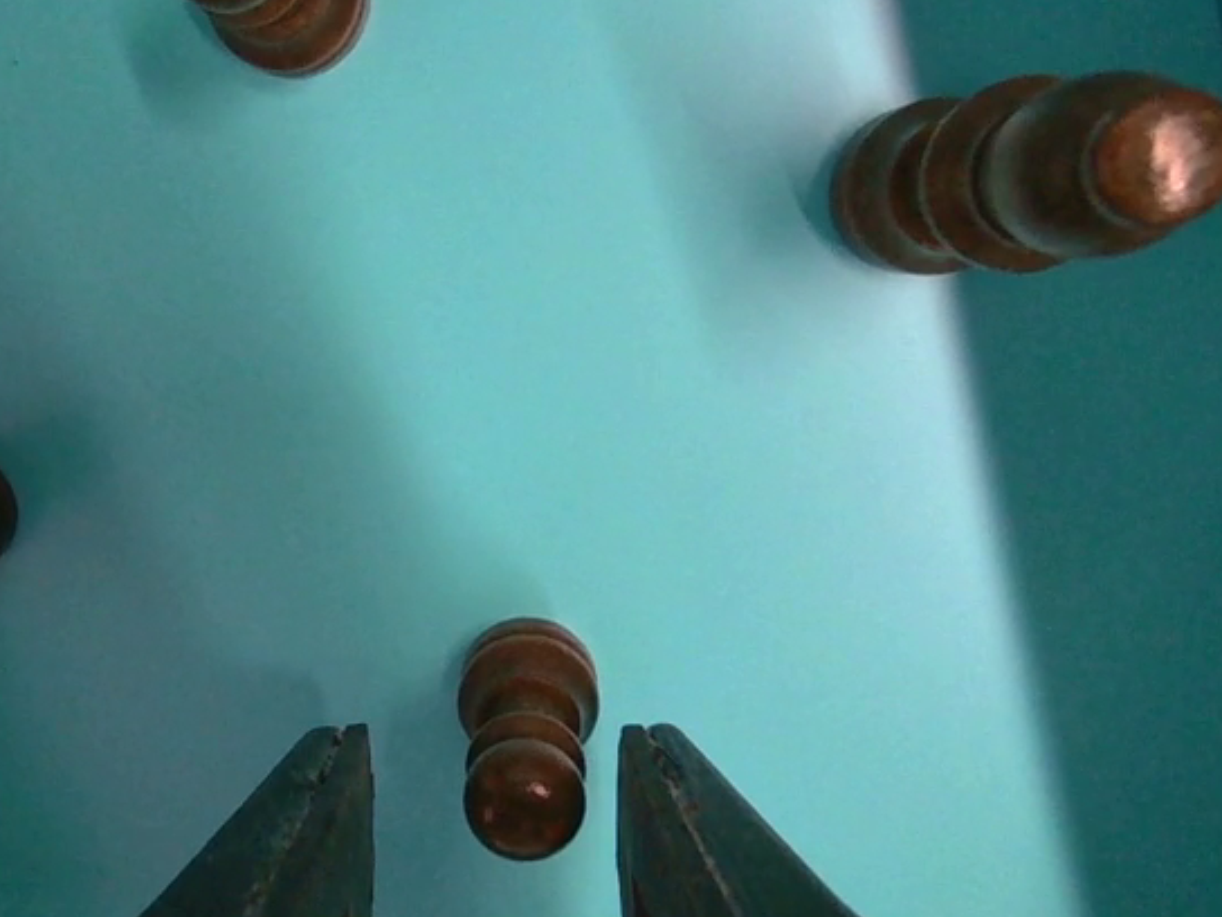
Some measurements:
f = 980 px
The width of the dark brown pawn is 1.1 cm.
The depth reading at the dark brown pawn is 8.7 cm.
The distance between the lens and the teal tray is 10.6 cm.
